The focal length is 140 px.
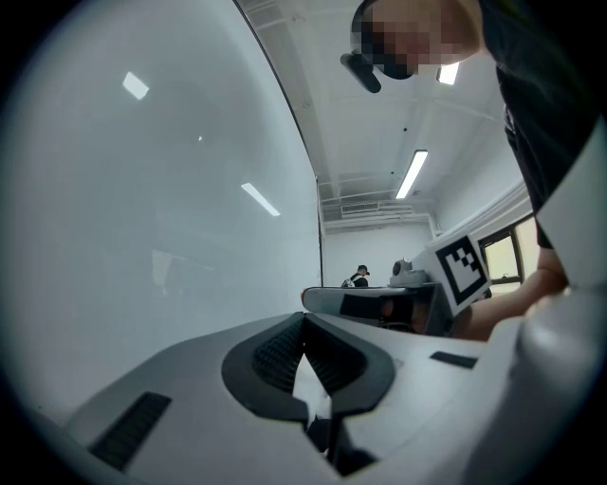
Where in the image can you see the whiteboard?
[143, 208]

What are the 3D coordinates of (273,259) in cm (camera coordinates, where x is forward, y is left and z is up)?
(19.5, 4.2, -2.3)

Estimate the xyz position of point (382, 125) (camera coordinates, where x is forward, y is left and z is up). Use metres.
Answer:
(1.800, -1.310, 1.953)

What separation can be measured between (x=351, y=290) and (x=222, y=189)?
15.1 centimetres

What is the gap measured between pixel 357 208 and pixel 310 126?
2.300m

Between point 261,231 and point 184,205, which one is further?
point 261,231

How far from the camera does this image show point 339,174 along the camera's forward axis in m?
3.039

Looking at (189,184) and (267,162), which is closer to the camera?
(189,184)

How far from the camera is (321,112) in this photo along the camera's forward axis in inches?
67.30

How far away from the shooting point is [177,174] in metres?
0.071

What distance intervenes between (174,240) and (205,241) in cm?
2.5

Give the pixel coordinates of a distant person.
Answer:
(360,276)

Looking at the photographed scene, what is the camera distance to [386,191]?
3.152 m

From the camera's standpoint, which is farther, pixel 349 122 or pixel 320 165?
pixel 320 165

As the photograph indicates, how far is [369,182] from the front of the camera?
321.0 centimetres

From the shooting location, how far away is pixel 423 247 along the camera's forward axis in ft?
10.933

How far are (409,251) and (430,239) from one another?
0.807 metres

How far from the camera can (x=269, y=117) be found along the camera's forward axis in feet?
0.674

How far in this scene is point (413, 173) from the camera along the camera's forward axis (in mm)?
1945
